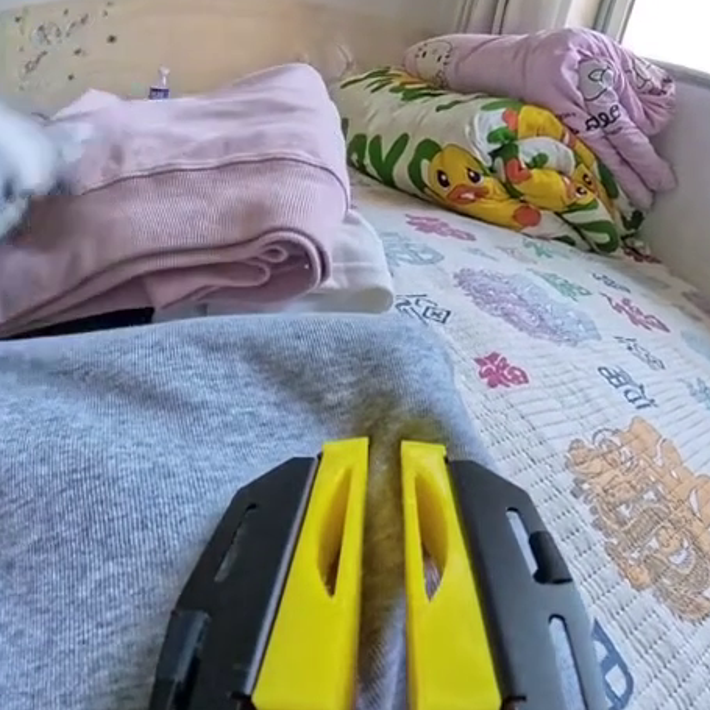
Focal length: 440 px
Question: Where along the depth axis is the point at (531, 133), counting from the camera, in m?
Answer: 1.169m

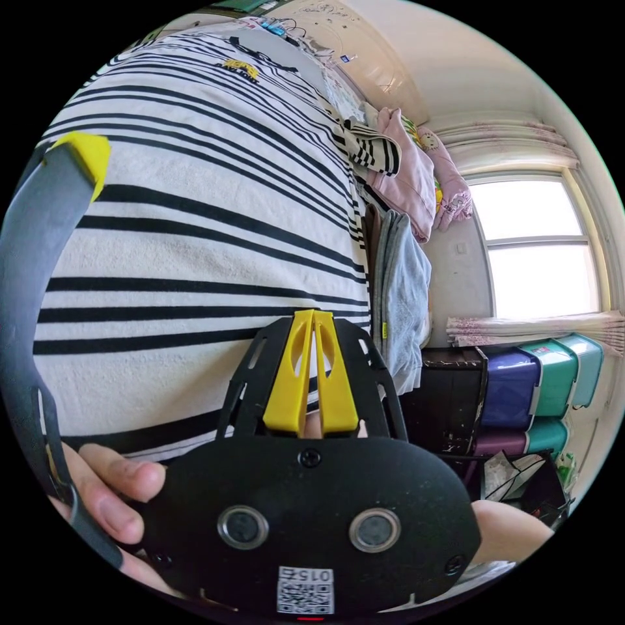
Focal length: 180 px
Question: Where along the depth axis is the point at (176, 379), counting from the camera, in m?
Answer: 0.101m

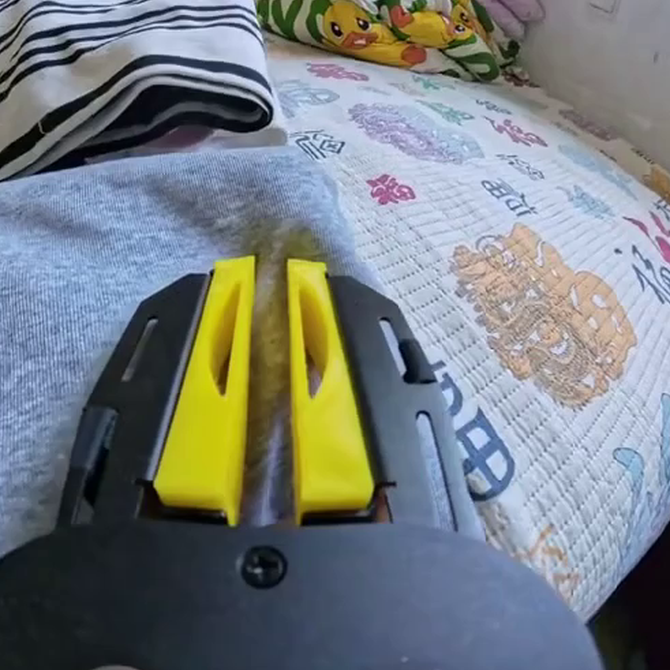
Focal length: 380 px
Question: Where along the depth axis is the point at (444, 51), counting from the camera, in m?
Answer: 1.062m

